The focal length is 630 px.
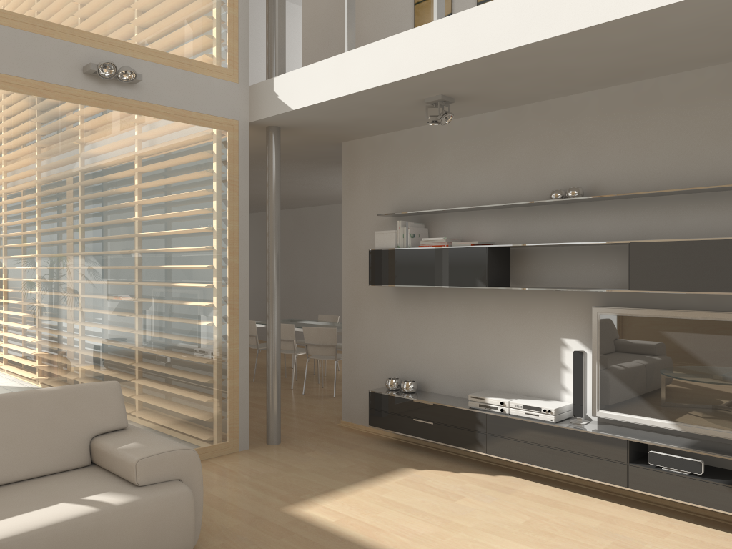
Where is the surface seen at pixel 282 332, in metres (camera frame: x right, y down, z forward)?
(-1.06, 0.74, 8.01)

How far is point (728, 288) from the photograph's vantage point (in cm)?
346

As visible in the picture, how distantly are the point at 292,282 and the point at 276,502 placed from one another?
8741 mm

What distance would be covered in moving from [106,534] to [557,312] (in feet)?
10.3

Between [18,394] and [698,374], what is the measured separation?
3.80 meters

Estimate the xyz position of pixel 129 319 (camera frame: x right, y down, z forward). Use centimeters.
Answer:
(-169, 32, 452)

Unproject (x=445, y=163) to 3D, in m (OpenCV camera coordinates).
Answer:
(0.65, -0.91, 5.18)

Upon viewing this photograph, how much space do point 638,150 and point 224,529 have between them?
3.45 metres

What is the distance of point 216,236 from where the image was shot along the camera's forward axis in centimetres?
503

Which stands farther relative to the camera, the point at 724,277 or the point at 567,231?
the point at 567,231

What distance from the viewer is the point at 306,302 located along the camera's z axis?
40.4 ft

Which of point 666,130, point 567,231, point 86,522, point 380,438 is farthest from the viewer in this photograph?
point 380,438

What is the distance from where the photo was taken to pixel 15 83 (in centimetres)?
398

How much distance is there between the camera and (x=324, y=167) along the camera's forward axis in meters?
7.53

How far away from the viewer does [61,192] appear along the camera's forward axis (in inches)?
165

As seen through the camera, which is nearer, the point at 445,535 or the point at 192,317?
the point at 445,535

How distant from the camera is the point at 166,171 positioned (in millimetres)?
4713

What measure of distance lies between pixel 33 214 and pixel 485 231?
318 centimetres

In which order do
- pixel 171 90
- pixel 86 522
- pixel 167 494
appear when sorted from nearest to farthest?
pixel 86 522, pixel 167 494, pixel 171 90

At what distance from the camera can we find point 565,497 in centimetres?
414

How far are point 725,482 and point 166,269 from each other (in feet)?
12.7

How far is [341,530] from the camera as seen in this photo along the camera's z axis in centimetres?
361

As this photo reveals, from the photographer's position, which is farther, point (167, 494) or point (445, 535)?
point (445, 535)
